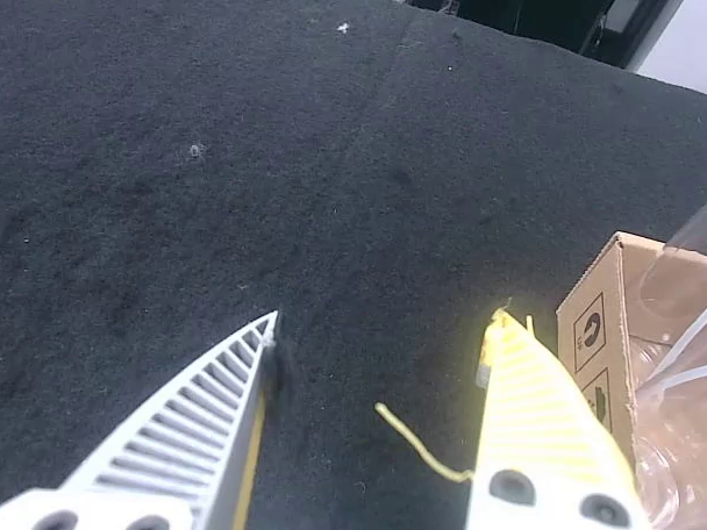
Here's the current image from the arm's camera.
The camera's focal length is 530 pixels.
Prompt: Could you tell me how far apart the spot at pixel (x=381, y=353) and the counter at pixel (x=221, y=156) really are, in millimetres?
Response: 136 millimetres

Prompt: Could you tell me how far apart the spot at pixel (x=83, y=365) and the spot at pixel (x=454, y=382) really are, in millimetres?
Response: 139 millimetres

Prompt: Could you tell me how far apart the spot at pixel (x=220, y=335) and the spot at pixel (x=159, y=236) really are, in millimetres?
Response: 59 millimetres

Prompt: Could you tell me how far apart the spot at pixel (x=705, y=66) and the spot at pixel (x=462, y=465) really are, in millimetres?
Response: 1352 millimetres

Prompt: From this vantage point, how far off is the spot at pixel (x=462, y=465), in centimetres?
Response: 18.9 centimetres

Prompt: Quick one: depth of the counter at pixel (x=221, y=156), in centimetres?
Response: 27.3 centimetres

